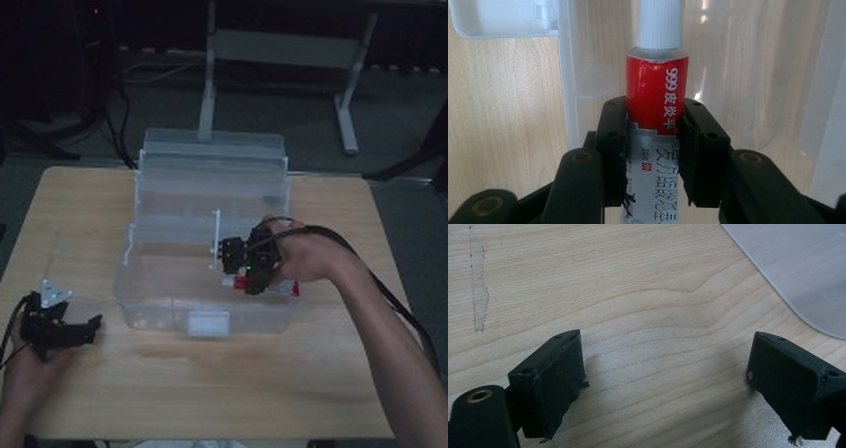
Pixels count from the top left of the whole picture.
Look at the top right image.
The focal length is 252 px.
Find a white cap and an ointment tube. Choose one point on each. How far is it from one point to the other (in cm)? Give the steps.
White cap: pixel (659, 22), depth ~ 8.3 cm
Ointment tube: pixel (651, 102), depth ~ 8.6 cm
Offset in the image plane ~ 2.6 cm
Depth offset = 8.6 - 8.3 = 0.3 cm
Distance = sqrt(offset in the image plane**2 + depth offset**2) = sqrt(2.6**2 + 0.3**2) = 2.6 cm
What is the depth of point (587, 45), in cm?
20.4
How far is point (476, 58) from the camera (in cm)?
20.0
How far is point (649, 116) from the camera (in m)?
0.087
